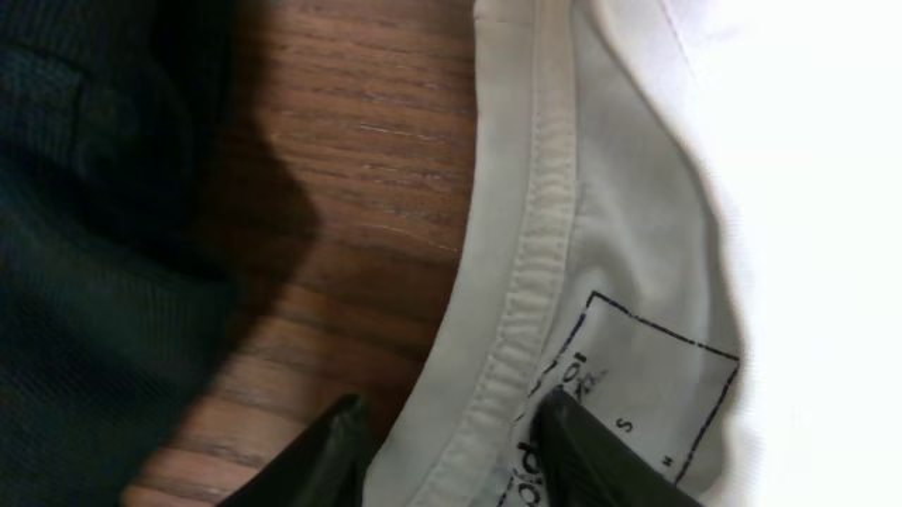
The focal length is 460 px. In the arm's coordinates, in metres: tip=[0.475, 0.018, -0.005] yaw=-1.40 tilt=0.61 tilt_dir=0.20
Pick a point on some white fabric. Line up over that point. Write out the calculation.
White fabric: pixel (684, 216)
Where the gripper would land: (450, 416)
Error right in the picture: about 0.050 m
Error up in the picture: about 0.042 m
Picture right, in the arm's axes = (cos(yaw), sin(yaw)) = (cos(-1.40), sin(-1.40)) = (0.170, -0.985)
Picture up, in the arm's axes = (-sin(yaw), cos(yaw)) = (0.985, 0.170)
Move = error right * picture right + error up * picture up = 0.050 * (0.170, -0.985) + 0.042 * (0.985, 0.170) = (0.050, -0.042) m
Goal = tip + move = (0.475, 0.018) + (0.050, -0.042) = (0.525, -0.024) m
Distance to move = sqrt(0.050^2 + (-0.042)^2) = 0.065 m
Lined up already (within 0.02 m)? 0.065 >= 0.02, so no
